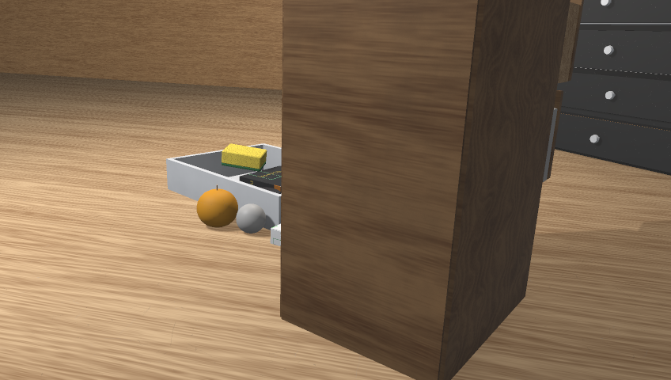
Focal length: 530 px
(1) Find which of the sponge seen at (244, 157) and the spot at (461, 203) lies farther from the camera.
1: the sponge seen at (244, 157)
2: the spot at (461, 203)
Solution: 1
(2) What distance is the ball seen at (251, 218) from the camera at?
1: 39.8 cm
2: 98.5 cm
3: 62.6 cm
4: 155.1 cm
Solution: 2
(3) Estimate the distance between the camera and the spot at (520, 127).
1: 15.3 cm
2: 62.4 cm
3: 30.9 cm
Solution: 2
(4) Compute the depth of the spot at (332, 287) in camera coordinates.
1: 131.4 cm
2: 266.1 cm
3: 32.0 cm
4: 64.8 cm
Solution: 4
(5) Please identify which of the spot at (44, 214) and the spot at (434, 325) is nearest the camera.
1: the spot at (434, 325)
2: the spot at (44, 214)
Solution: 1
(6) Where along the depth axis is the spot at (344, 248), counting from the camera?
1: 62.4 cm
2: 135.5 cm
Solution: 1
